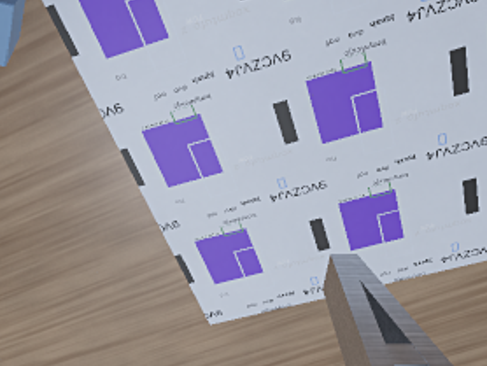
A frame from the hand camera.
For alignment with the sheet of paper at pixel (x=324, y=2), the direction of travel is right.
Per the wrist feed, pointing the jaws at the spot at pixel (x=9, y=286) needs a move down.
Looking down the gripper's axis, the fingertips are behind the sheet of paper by 12 centimetres.
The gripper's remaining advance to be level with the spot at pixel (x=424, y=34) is 12 centimetres.
